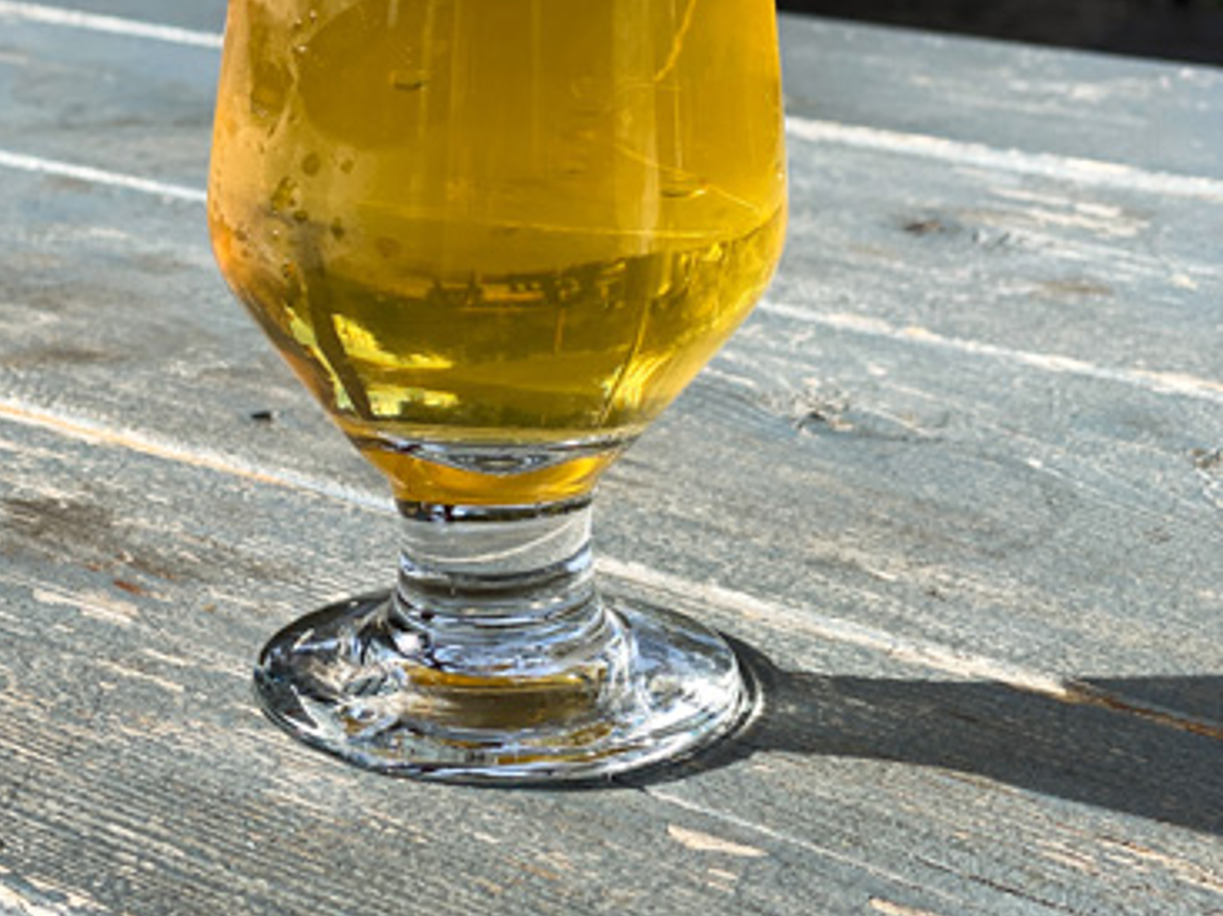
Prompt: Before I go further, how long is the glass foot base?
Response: about 69 millimetres

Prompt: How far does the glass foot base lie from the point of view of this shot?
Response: about 526 millimetres

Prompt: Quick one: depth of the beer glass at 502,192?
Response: about 505 millimetres

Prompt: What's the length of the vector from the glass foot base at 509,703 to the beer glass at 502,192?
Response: about 74 millimetres

